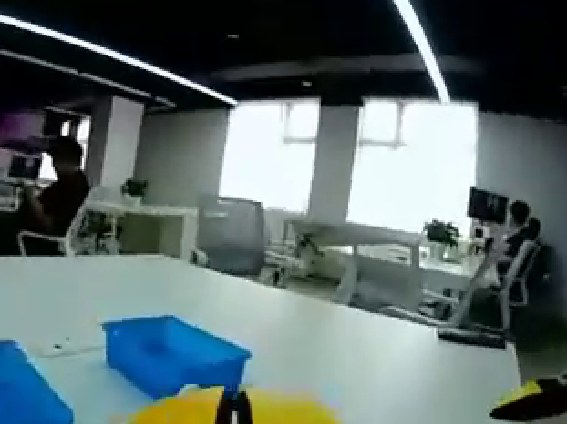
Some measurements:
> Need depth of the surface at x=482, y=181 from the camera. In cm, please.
427.4
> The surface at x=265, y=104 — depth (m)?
5.464
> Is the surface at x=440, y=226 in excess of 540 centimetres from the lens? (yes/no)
no
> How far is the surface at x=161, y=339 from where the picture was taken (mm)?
515
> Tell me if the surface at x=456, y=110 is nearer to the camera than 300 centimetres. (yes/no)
no
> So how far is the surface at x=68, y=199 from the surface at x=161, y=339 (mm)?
2085
